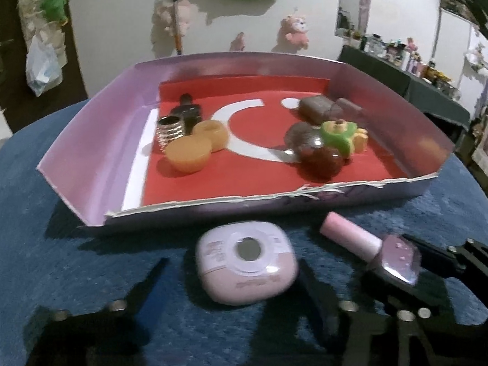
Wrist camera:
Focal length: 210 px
Q1. With 12 o'clock as straight ahead, which is closer to the direction of the green-yellow toy for a viewer in front of the camera looking back at it: 9 o'clock or 3 o'clock?
A1. 9 o'clock

Q2. Suppose the planner flips the frame vertically. Which side, right or left, holds the green-yellow toy?
A2. right

Q3. If the camera photo were rotated 180 degrees, which side of the brown pouch would the black bottle seen at [186, 107] appear on: left or right?
A3. right

